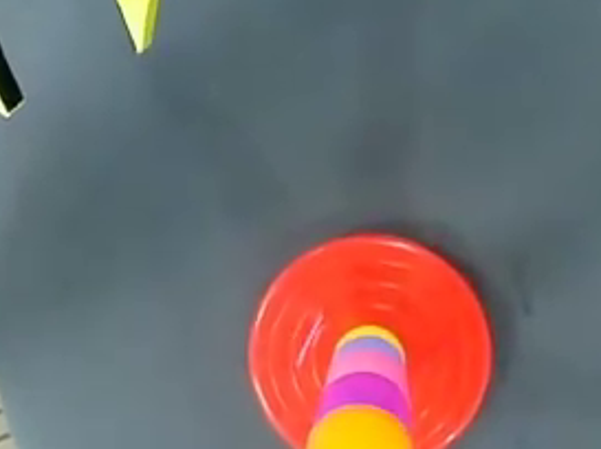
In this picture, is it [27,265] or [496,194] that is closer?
[496,194]

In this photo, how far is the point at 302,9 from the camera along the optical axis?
0.359 metres

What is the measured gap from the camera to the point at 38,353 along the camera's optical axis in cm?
37.6

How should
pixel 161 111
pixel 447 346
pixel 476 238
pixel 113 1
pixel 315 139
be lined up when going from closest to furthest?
pixel 447 346
pixel 476 238
pixel 315 139
pixel 161 111
pixel 113 1

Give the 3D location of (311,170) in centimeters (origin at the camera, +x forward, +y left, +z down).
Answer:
(34.2, -0.7, -4.0)

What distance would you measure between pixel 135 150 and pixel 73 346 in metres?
0.175

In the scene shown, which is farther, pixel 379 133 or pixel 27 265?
pixel 27 265

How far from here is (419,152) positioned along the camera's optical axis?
329 millimetres

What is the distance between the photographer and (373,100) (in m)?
0.339

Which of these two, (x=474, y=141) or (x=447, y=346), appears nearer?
(x=447, y=346)

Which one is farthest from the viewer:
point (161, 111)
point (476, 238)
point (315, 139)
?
point (161, 111)

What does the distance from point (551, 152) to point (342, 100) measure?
0.161 meters

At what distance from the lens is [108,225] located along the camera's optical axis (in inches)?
14.63

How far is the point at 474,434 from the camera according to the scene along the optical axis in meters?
0.296

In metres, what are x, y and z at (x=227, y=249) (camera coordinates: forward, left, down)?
(0.348, 0.055, 0.018)

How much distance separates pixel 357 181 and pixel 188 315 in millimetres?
163

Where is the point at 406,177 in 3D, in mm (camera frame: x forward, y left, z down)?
(329, -75, -35)

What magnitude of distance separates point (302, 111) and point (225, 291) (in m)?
0.147

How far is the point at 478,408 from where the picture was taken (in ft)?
0.979

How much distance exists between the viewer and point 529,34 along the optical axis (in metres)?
0.322

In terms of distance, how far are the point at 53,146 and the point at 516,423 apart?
0.462 m

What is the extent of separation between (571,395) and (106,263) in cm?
38.4

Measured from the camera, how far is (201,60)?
37.1 centimetres
